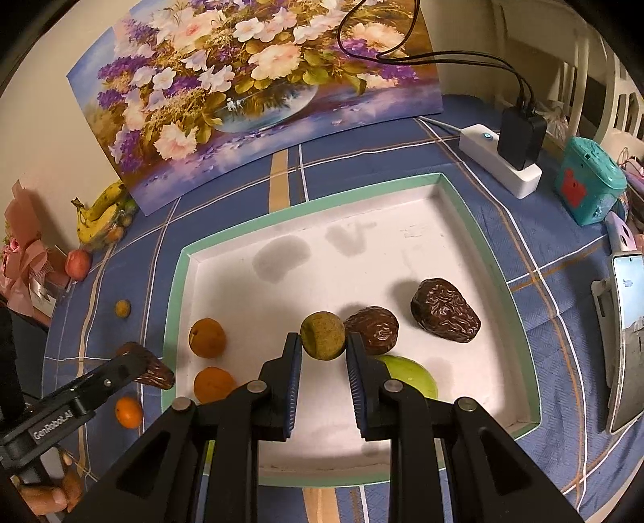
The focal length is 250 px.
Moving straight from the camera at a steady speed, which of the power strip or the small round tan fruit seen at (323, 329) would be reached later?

The power strip.

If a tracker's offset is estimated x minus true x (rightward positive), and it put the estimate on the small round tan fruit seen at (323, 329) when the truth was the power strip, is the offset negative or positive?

Negative.

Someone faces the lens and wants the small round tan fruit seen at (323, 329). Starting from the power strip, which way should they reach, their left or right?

Right.

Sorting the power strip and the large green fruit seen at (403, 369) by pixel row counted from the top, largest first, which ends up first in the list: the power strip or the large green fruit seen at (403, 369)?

The large green fruit.

